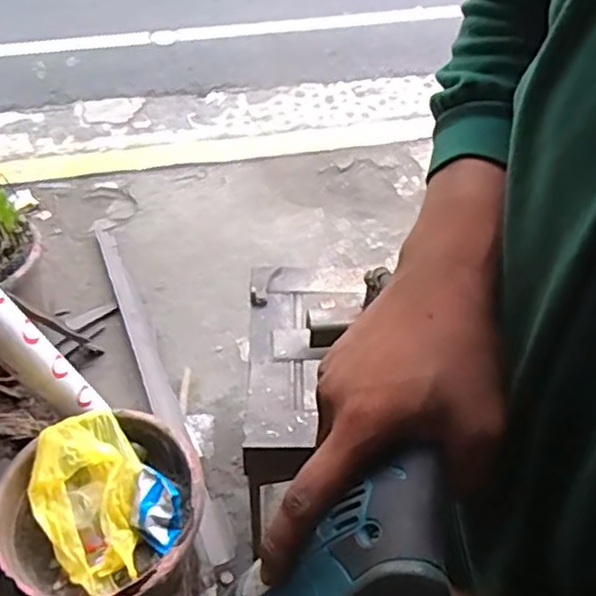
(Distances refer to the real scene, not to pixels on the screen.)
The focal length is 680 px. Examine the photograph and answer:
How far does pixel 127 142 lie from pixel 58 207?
0.496 meters

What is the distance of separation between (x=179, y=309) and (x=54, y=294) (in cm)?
37.6

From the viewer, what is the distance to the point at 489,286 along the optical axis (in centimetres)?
32.7

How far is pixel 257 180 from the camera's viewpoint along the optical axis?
8.159 ft

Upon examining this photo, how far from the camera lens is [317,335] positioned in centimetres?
117.2

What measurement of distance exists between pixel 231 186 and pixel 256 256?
38.2 centimetres

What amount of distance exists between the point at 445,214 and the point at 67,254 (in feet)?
6.644

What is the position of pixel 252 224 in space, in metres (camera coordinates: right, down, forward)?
(-0.151, -0.248, 2.314)

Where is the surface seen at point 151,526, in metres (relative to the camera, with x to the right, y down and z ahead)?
(-0.256, 0.401, 1.206)

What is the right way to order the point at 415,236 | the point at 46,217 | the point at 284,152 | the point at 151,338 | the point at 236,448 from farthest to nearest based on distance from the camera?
the point at 284,152, the point at 46,217, the point at 151,338, the point at 236,448, the point at 415,236

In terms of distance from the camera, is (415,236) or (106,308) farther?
(106,308)

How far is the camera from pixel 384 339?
0.332m

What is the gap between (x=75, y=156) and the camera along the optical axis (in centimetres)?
266.6

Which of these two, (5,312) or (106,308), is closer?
(5,312)

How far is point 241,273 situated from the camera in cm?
216.2

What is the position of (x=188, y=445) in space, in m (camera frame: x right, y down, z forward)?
(-0.201, 0.273, 1.270)

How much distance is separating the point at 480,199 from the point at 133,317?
1.691 meters

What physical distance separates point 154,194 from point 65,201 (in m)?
0.305

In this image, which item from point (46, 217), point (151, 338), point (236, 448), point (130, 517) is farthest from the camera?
point (46, 217)

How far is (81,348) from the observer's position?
184.5 centimetres

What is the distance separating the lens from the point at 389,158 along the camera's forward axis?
2.589 meters

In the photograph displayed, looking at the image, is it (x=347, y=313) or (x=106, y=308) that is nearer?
(x=347, y=313)

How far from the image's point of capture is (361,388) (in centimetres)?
32.2
